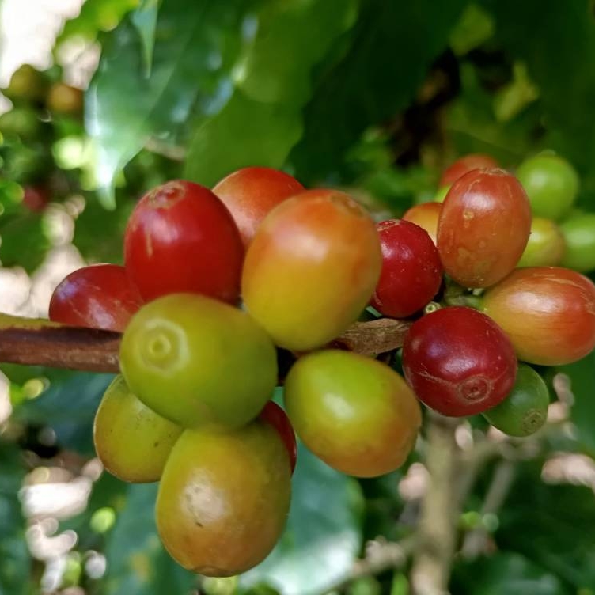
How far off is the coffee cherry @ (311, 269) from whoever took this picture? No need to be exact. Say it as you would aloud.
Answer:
ninety-seven millimetres
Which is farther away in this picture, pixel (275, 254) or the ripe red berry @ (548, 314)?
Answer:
the ripe red berry @ (548, 314)
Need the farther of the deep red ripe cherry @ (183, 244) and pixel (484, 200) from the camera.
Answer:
pixel (484, 200)
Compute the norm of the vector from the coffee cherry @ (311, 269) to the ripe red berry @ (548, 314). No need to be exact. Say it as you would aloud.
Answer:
thirty-six millimetres
